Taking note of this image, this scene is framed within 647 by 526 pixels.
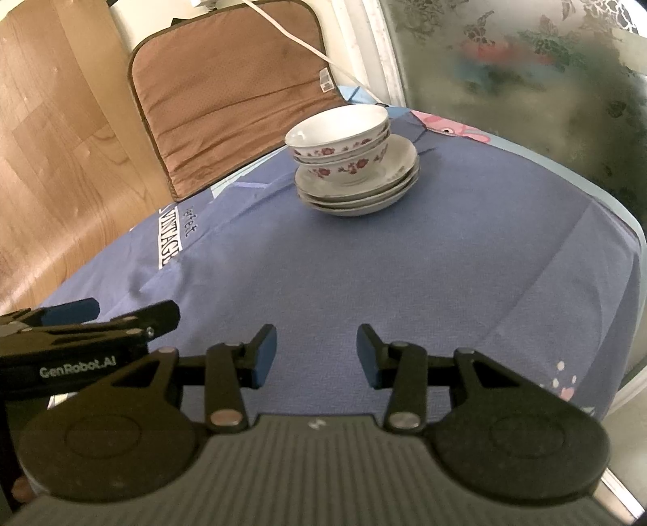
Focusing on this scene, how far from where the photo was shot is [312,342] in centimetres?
16.8

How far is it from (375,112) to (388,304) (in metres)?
0.16

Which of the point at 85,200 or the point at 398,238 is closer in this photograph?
the point at 398,238

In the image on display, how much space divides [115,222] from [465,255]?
1.754 ft

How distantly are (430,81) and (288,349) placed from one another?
559 millimetres

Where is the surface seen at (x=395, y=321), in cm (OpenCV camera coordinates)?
(4.3, 3.3, 16.1)

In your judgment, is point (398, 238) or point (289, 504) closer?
point (289, 504)

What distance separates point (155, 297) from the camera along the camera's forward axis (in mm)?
244

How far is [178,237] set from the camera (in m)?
0.33

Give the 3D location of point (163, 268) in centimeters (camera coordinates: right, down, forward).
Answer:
(-15.8, 0.7, 27.7)

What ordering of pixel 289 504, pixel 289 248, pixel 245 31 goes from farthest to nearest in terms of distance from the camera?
pixel 245 31
pixel 289 248
pixel 289 504

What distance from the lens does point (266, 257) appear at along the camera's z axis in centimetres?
23.1

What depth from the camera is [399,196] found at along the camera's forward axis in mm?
224

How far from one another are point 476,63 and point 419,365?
50.8 centimetres

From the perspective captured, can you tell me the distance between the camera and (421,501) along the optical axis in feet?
0.11

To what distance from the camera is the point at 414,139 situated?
31.1cm

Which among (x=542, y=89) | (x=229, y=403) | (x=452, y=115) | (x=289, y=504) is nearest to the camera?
(x=289, y=504)

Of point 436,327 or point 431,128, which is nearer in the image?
point 436,327

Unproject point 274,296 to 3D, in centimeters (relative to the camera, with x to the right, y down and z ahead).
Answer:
(-3.0, 2.3, 20.1)

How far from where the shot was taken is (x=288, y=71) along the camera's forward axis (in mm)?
471

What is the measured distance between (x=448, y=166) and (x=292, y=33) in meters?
0.42

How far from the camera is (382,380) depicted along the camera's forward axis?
0.09 meters

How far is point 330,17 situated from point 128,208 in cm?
54.6
